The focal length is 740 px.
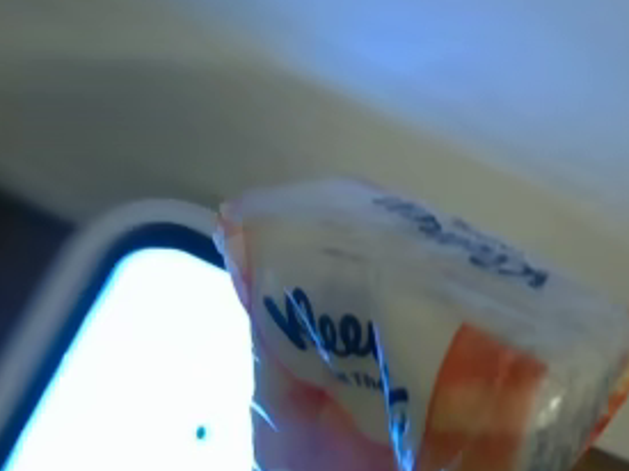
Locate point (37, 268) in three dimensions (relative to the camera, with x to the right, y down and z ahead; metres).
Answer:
(-0.090, 0.012, 0.268)

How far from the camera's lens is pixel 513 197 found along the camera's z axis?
0.21 meters

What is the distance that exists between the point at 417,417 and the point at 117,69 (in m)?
0.18

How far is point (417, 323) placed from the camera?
80mm

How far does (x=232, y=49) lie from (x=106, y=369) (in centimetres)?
8.9

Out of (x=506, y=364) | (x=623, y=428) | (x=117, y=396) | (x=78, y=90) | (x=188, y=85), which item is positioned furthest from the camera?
(x=623, y=428)

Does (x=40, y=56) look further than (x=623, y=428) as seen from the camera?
No

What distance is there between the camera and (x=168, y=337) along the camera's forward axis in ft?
0.59

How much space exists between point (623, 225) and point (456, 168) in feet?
0.17

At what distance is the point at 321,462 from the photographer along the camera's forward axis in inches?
3.87

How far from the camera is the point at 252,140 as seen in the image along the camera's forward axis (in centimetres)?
23.1

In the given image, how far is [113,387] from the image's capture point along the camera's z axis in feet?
0.58

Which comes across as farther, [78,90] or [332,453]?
[78,90]

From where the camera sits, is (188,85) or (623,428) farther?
(623,428)

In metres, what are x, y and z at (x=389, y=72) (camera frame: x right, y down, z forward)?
(0.020, -0.042, 0.193)

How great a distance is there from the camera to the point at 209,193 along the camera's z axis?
25.8cm

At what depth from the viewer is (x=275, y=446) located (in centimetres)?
10.5

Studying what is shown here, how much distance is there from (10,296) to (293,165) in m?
0.10

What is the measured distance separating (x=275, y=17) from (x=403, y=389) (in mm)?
135

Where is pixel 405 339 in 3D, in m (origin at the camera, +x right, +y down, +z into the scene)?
(0.010, 0.011, 0.080)

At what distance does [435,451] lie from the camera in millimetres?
77

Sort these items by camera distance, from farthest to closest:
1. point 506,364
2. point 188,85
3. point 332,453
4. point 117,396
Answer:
point 188,85
point 117,396
point 332,453
point 506,364
